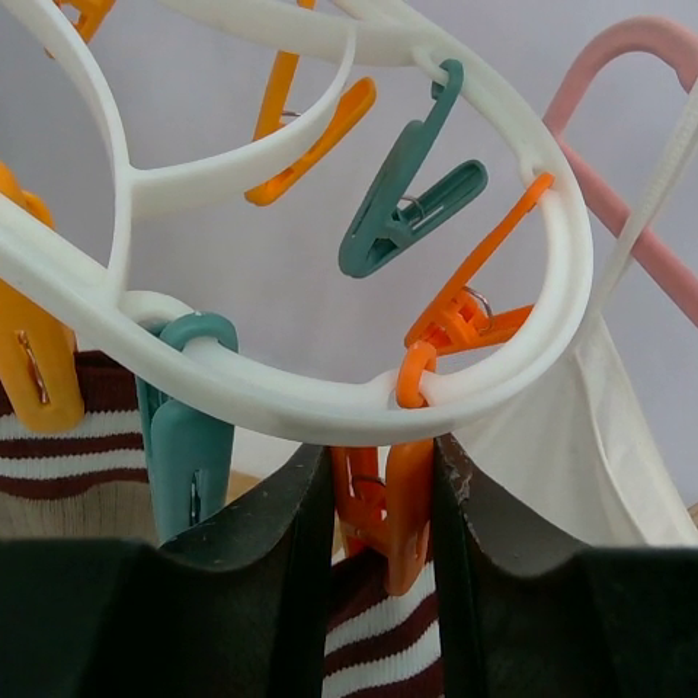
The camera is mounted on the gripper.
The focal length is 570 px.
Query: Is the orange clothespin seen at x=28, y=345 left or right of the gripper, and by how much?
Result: Left by 2.8 in
